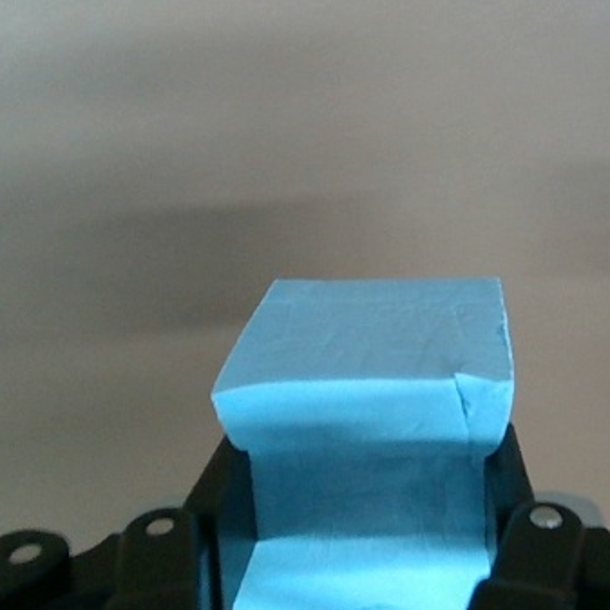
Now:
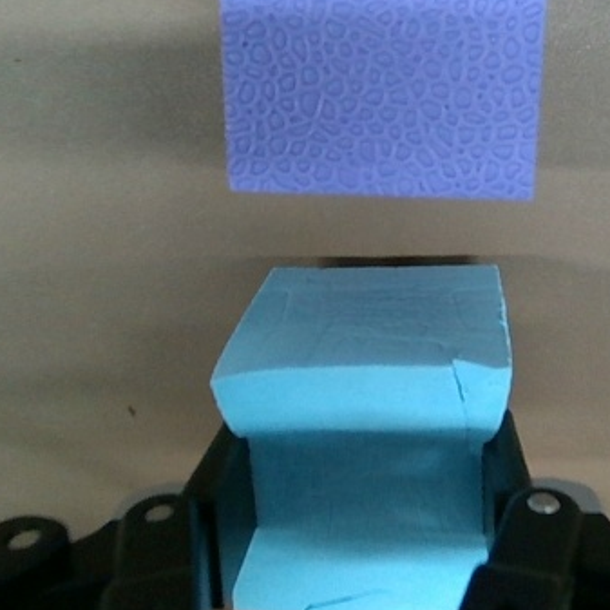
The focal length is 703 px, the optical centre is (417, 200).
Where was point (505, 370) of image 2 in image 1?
moved
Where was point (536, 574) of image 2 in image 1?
on the gripper
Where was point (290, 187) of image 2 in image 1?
out of view
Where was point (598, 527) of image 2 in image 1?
on the gripper
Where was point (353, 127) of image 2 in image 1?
out of view
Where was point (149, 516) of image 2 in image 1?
on the gripper
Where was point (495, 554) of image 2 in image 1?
on the gripper
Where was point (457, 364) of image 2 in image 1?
moved
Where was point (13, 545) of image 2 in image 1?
on the gripper
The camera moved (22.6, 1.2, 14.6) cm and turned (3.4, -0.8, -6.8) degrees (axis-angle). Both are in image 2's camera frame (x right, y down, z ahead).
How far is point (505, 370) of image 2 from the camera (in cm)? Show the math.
In image 1: it moved, so can't triangulate
Estimated depth ≈ 13.3 cm
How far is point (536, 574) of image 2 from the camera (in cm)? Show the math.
In image 1: it moves with the camera, so can't triangulate
Estimated depth ≈ 9.4 cm
